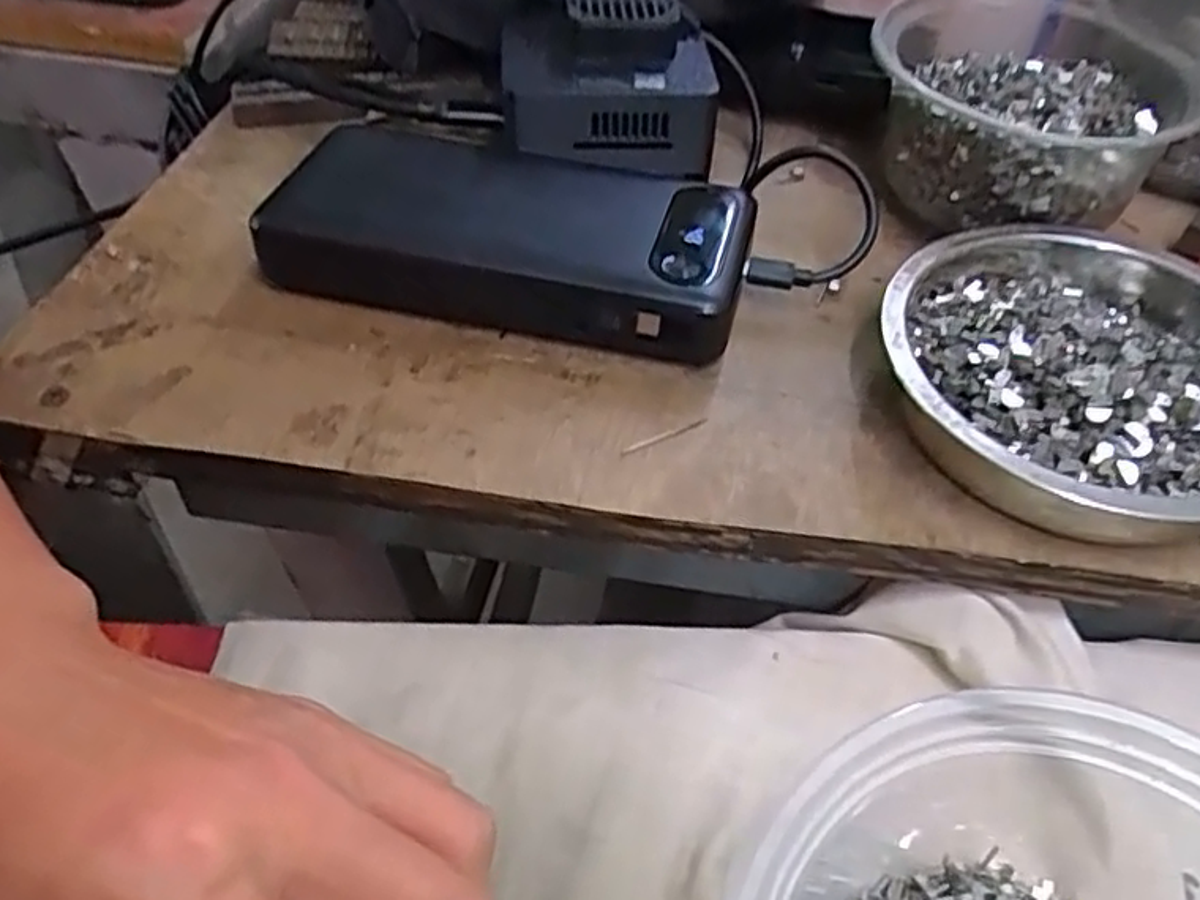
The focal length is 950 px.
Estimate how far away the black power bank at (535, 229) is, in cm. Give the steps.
Edges: (262, 200), (741, 287)
Physical span: about 16.7 cm
Apparent span = sqrt((741 - 262)^2 + (287 - 200)^2) = 487 px
Depth = focal length * physical span / apparent span = 950 * 16.7 / 487 = 32.6 cm
